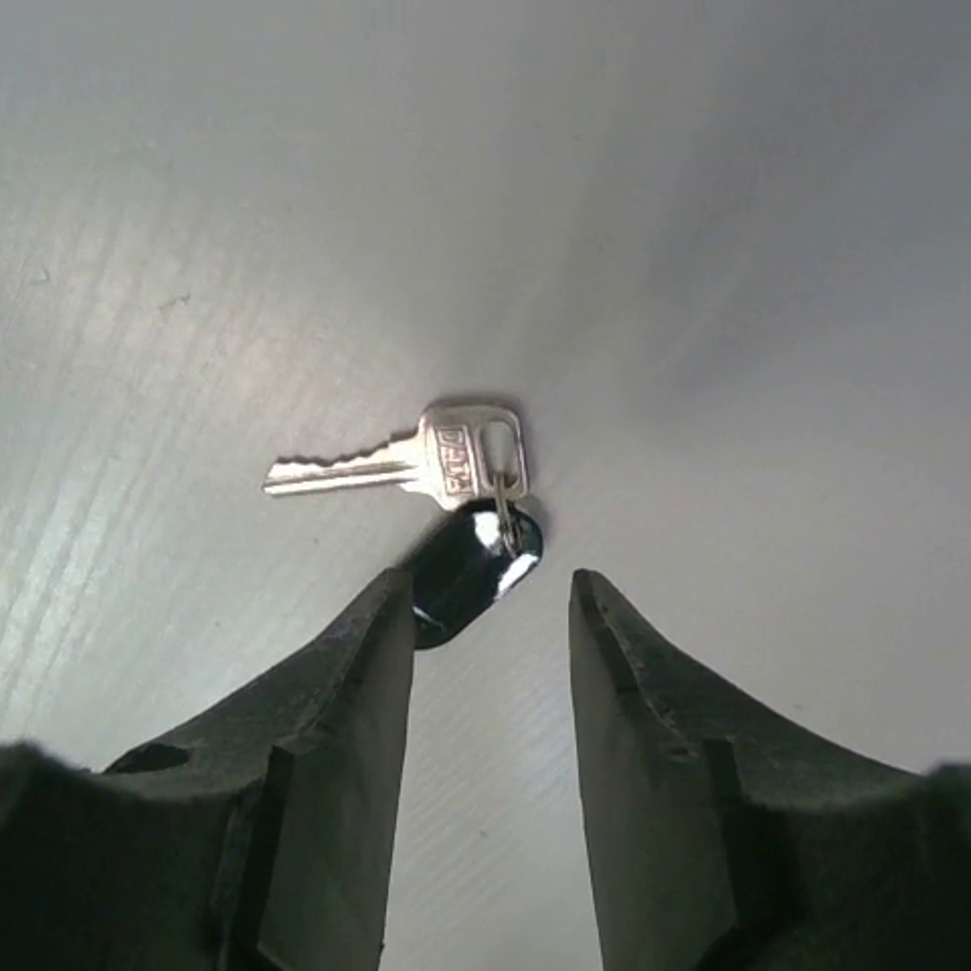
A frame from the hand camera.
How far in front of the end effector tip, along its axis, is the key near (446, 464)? 31 millimeters
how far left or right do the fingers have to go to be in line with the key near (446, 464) left 8 millimeters
